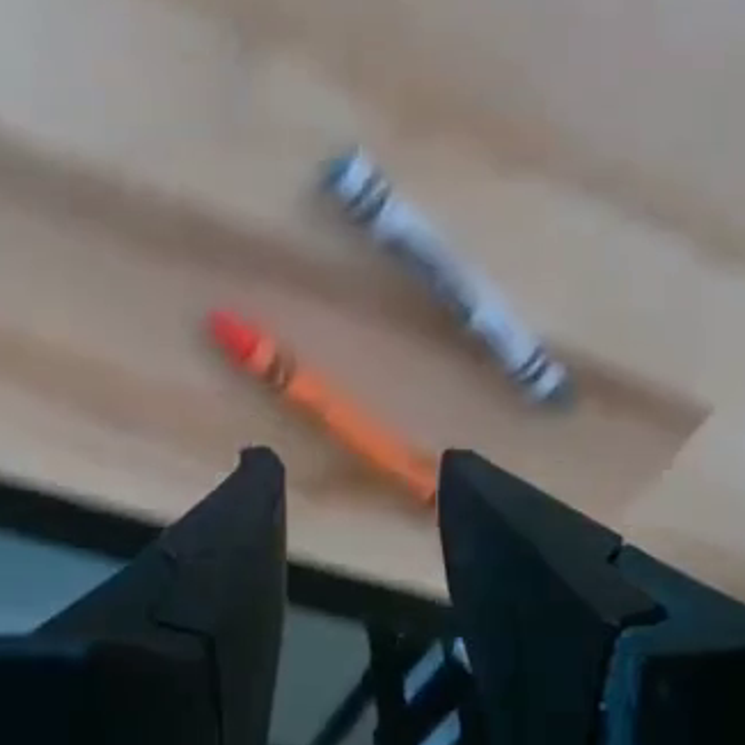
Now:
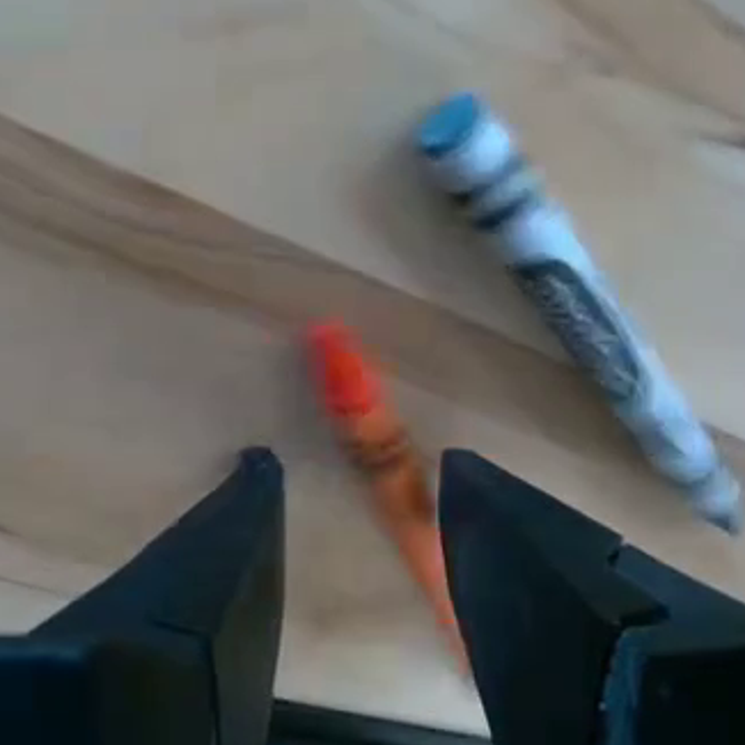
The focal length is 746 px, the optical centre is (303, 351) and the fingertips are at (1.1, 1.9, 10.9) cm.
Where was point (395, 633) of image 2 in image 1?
[341, 502]
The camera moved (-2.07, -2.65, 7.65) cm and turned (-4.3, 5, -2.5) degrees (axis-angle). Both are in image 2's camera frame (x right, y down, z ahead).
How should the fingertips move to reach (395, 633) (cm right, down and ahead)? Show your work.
Match in image 1: (341, 502)
Lens distortion: small
With the camera's turn undone = (341, 502) rotated by (4.3, -5, 2.5) degrees = (270, 445)
Parallax in y = 445 − 633 = -188 px
Pixels from centre = 445 − 351 = 94 px
Depth = (focal length × move down − pixels from centre × move ahead) / parallax = (746 × (-2.65) − 94 × 7.65) / (-188) = (-1976.9 − 719.1) / (-188) = -2696 / (-188) = 14.3 cm
Right of the camera = (x − centre x) × depth / focal length = (395 − 303) × 14.3 / 746 = 1.8 cm
Down from the camera = (y − centre y) × depth / focal length = (633 − 351) × 14.3 / 746 = 5.4 cm
Offset = (right, down, depth) − fingertips = (1.8, 5.4, 14.3) − (1.1, 1.9, 10.9) = (0.7, 3.5, 3.4) cm
Would closing now pinch that exact spot? no
